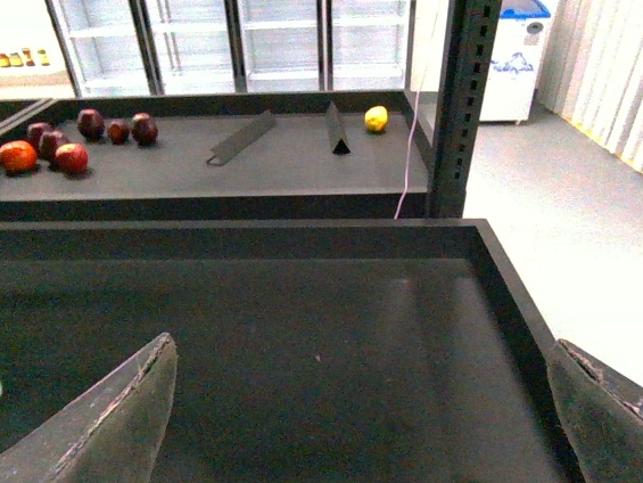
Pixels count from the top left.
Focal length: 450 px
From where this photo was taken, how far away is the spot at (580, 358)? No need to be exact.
9 centimetres
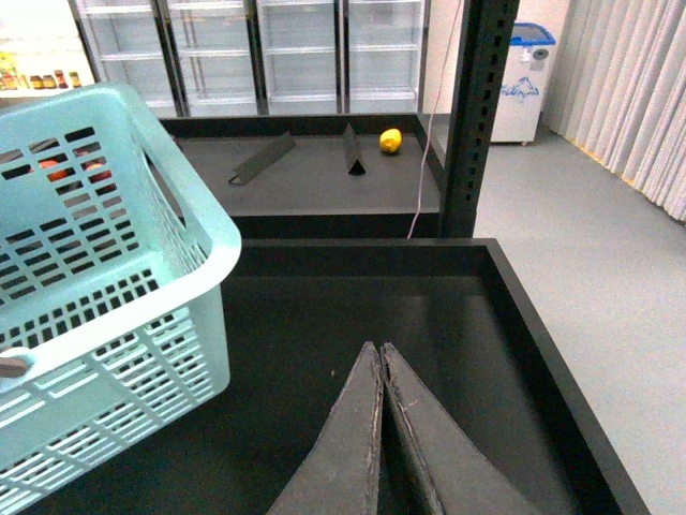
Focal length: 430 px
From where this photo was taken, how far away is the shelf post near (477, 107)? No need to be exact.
66 centimetres
